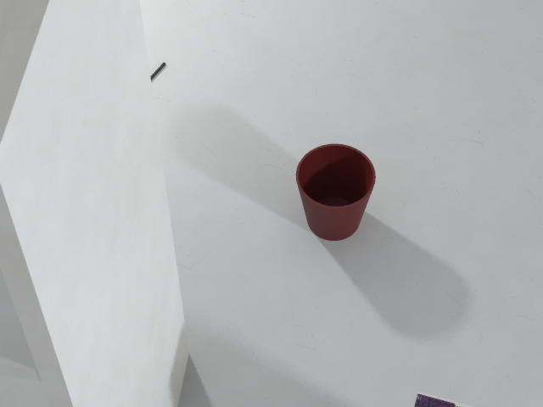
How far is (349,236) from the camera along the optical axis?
1.52 m

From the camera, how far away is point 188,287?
148.8cm

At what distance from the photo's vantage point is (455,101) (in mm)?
1637

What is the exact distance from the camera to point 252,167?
158.3 centimetres

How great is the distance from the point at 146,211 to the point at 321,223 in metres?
0.43

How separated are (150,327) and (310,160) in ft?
1.26

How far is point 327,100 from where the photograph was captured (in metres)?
1.64

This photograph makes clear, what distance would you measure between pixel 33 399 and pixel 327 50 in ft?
2.40

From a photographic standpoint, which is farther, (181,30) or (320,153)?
(181,30)

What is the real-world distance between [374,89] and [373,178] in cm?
22.2

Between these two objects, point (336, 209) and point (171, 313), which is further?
point (336, 209)

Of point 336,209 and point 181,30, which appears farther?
point 181,30

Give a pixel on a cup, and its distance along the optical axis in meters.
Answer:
(335, 187), 1.540 meters

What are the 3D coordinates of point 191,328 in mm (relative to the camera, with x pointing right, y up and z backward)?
(-91, -142, -1457)

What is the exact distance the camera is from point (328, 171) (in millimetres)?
1519

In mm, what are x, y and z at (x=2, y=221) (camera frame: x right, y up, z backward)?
(-150, -10, -714)

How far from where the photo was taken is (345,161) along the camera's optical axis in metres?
1.50

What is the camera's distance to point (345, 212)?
145.1 centimetres
